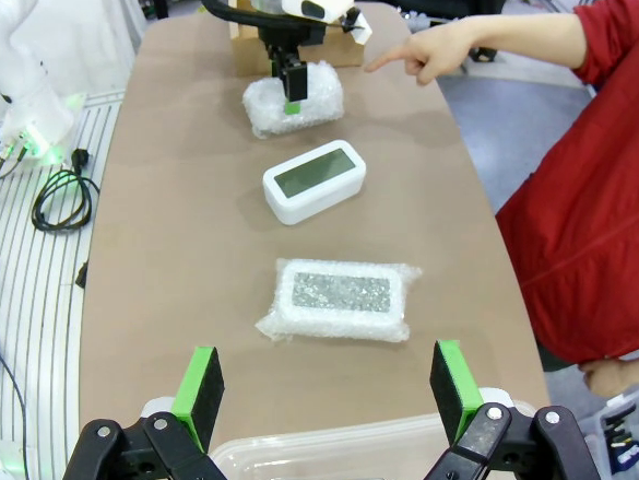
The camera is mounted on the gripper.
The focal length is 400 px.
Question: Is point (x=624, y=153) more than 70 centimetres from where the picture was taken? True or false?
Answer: false

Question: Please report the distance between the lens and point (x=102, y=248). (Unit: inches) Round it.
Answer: About 20 inches.

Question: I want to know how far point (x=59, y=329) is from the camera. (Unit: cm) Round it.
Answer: Somewhere near 58 centimetres.

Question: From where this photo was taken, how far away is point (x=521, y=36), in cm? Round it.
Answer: Around 49 centimetres.

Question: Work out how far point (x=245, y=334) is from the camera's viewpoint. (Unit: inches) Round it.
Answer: About 18 inches.

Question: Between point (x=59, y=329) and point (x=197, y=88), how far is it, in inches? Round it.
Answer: Around 20 inches.

